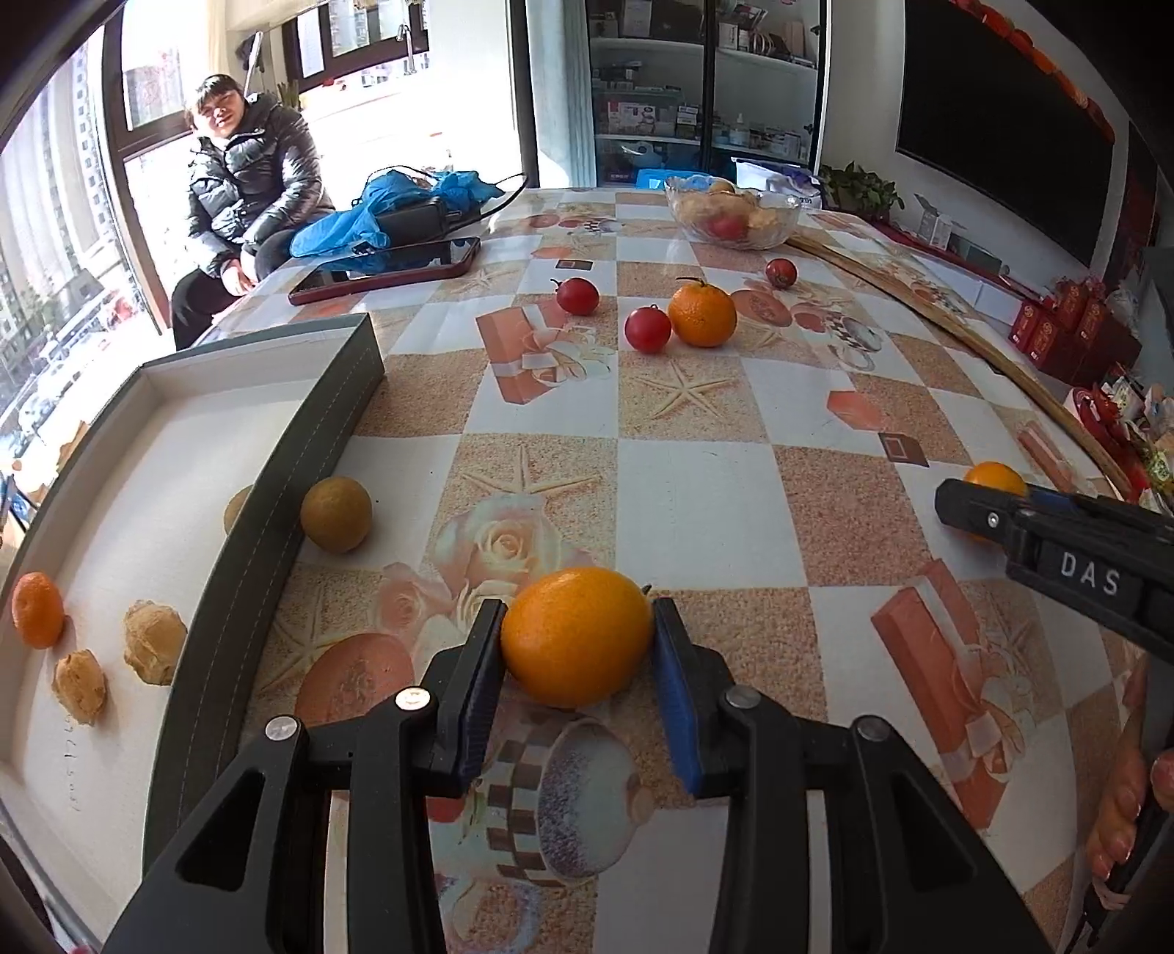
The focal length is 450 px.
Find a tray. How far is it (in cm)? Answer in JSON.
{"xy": [221, 588], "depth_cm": 9.8}
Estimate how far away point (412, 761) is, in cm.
6.2
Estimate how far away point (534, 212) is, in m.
0.399
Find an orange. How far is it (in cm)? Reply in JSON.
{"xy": [577, 635], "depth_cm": 9.4}
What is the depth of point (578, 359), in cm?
21.1
